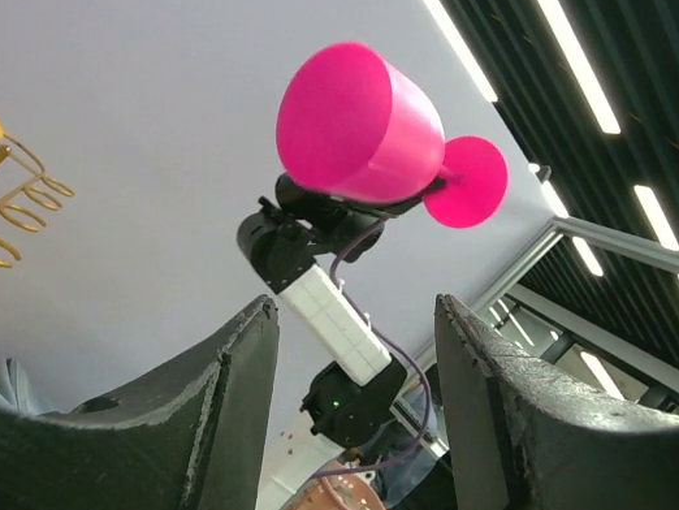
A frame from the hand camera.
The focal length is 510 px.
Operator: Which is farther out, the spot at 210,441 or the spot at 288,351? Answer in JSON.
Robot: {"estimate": "spot at 288,351"}
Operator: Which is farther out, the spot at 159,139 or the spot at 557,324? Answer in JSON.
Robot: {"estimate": "spot at 557,324"}
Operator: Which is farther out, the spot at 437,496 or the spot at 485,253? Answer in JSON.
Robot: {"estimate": "spot at 437,496"}
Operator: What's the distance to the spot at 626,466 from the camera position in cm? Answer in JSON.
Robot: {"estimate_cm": 4.7}
